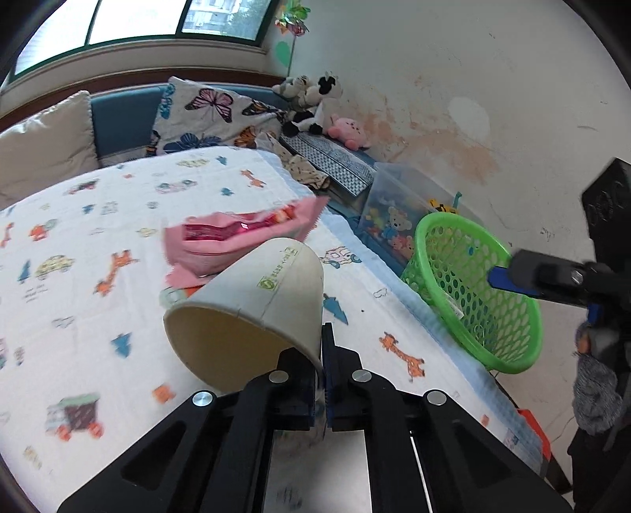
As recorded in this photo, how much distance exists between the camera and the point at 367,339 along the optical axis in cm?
18.9

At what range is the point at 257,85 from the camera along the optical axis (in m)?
1.124

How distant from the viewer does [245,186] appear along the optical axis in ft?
0.969

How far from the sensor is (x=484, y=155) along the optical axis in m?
0.687

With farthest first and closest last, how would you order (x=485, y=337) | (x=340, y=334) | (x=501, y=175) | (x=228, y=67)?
(x=228, y=67)
(x=501, y=175)
(x=485, y=337)
(x=340, y=334)

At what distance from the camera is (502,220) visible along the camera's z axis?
0.714 metres

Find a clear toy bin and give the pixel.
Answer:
(394, 221)

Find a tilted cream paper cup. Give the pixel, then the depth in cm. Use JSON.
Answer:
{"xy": [252, 311], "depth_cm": 8.7}

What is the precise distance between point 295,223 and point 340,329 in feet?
0.291

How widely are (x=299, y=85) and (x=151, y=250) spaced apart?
4.019 ft

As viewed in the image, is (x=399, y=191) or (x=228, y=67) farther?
(x=228, y=67)

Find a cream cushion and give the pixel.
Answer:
[44, 138]

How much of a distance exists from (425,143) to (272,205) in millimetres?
892

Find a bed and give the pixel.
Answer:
[99,245]

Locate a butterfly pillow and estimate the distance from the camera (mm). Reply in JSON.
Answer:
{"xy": [213, 114], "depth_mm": 764}

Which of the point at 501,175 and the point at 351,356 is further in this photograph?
the point at 501,175

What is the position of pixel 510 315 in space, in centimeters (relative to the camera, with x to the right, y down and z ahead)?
(34.6, 8.2, 32.1)

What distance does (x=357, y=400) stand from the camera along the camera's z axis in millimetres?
71

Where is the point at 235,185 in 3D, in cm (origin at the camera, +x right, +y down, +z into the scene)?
(-10.3, -10.7, 29.0)

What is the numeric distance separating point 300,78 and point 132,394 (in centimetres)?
154.4

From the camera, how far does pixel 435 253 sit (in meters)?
0.397

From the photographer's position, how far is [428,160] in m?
0.869
